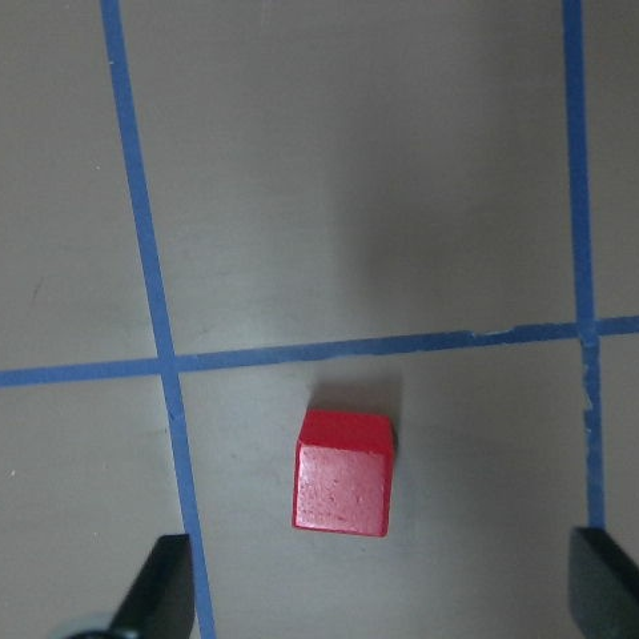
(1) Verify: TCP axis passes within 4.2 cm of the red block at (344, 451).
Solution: Yes.
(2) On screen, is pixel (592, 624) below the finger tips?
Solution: Yes.
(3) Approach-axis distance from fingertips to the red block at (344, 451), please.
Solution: 14.3 cm.
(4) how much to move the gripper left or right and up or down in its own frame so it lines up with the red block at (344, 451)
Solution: 0.6 cm to the left, then 2.3 cm down.
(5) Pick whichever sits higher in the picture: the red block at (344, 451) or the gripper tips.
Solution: The red block at (344, 451).
